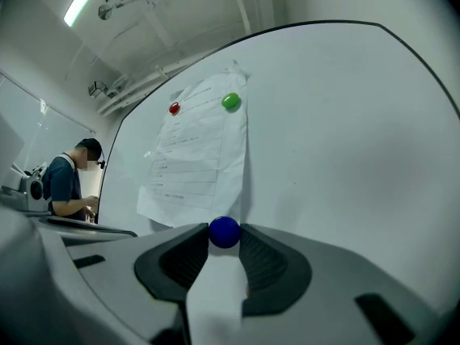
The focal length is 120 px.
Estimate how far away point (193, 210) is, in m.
0.15
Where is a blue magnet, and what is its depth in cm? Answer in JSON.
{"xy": [224, 231], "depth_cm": 9.6}
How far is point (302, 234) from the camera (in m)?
0.09
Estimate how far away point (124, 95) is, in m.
1.53
